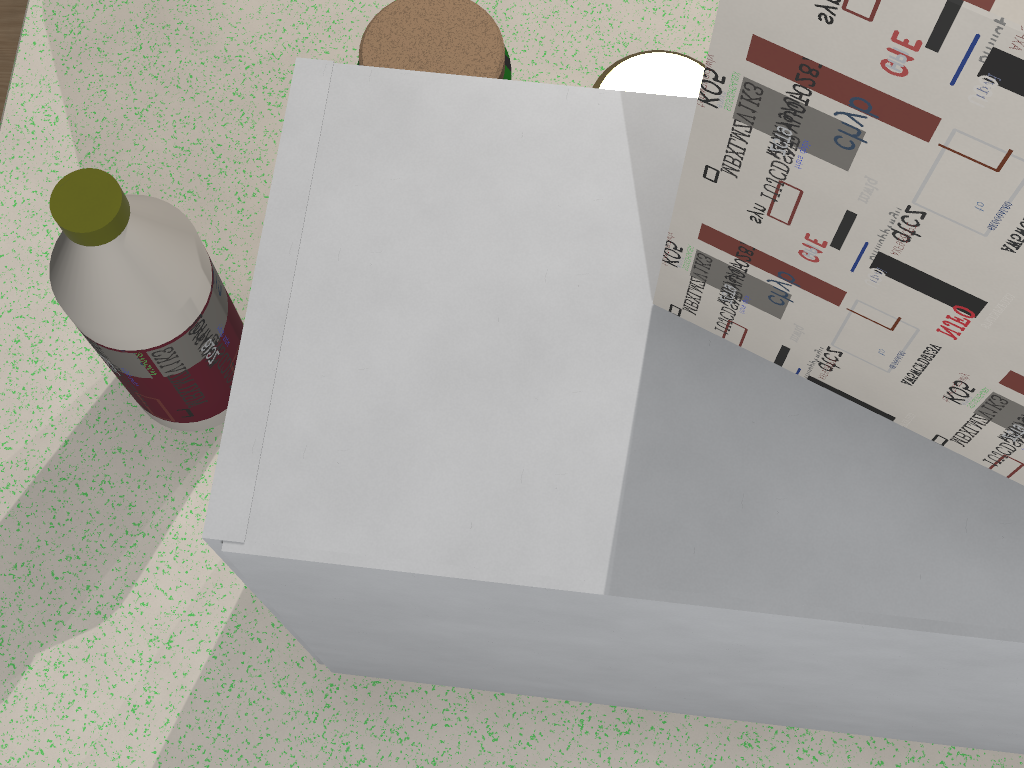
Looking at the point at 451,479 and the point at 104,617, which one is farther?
the point at 104,617

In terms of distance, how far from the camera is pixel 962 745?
2.271 ft

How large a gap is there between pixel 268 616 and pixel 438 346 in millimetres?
298

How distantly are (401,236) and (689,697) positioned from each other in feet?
0.91

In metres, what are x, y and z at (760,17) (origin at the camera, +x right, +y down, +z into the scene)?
(0.056, -0.083, 0.313)

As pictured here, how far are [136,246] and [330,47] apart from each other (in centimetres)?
28.4

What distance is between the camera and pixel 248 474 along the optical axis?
461mm

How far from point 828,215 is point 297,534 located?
19.9cm

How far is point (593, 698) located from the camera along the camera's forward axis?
689 millimetres

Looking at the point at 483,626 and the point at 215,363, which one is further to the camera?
the point at 215,363

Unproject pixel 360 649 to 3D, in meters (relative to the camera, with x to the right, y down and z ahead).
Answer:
(-0.068, 0.119, 0.625)

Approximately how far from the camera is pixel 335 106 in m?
0.51

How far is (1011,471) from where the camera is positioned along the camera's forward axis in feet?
1.49

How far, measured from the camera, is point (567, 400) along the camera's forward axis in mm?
469

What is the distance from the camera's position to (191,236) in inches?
24.96

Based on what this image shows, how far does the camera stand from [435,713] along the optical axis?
706 mm

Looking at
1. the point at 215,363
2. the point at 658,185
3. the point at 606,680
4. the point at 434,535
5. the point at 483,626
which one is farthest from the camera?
the point at 215,363
